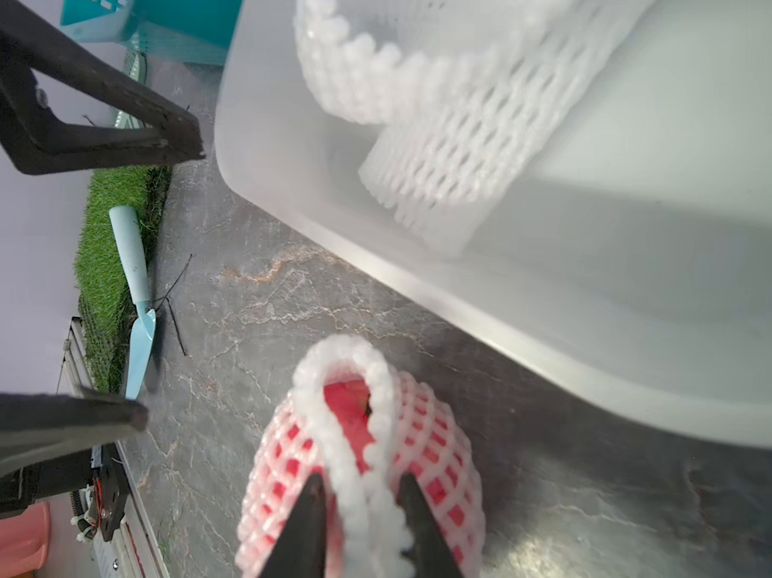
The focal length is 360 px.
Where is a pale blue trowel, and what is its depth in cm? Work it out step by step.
Location: (124, 214)
Edge pixels: (127, 205), (143, 380)
Apparent span = sqrt((143 - 127)^2 + (380 - 205)^2) = 176 px
Actual span: about 17.7 cm
Distance = focal length * actual span / apparent span = 360 * 17.7 / 176 = 36.2 cm
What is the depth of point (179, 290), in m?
0.355
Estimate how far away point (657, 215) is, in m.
0.108
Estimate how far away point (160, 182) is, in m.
0.399
